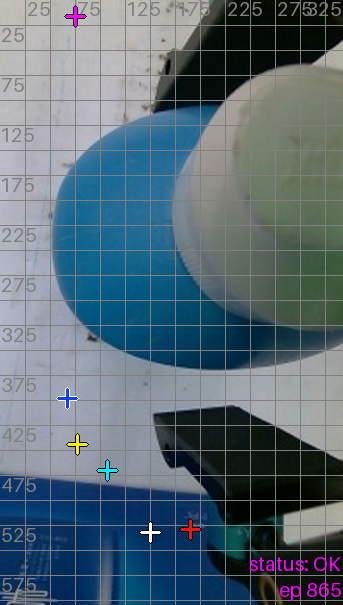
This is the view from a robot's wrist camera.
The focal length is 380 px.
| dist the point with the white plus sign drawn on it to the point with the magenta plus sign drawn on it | 29.2 cm |
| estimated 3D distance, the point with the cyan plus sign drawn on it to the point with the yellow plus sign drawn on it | 2.4 cm |
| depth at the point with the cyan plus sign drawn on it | 22.7 cm |
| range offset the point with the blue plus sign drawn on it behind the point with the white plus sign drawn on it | 3.7 cm |
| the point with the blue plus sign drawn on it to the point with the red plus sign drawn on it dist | 9.8 cm |
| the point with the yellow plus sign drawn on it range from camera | 22.4 cm |
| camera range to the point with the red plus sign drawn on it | 19.8 cm |
